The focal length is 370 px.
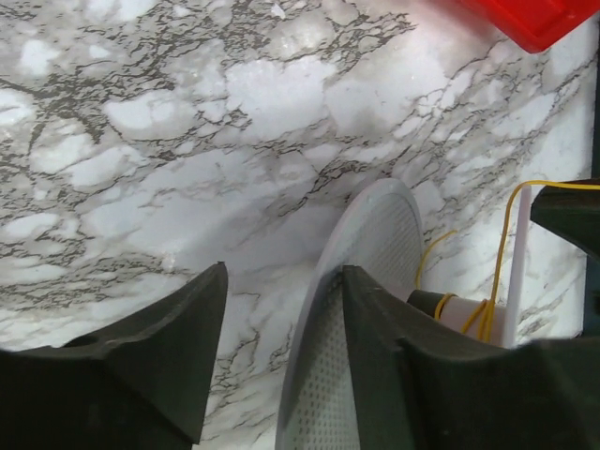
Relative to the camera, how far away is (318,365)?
0.16 meters

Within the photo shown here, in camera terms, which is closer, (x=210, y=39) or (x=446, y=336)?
(x=446, y=336)

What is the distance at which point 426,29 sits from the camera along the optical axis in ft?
0.76

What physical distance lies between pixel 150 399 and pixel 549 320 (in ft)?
1.50

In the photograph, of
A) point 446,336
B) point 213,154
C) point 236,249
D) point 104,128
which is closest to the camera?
point 446,336

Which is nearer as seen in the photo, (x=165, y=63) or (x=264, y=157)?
(x=165, y=63)

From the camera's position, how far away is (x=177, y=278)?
20.3 cm

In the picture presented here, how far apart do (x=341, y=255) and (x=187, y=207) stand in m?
0.09

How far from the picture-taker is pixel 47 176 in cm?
16.3

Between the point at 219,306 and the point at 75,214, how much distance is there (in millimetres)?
95

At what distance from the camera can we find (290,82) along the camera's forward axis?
202 millimetres

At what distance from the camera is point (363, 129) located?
0.23 metres

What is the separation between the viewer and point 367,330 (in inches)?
3.59

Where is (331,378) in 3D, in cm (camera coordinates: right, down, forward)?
(1.4, 7.1, 17.6)

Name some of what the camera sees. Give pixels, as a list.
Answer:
- yellow wire (506, 234)

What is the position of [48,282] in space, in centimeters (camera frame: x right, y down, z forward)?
(-12.2, 2.6, 17.5)

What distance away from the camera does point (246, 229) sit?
21.3cm

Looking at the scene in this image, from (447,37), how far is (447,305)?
0.17 m
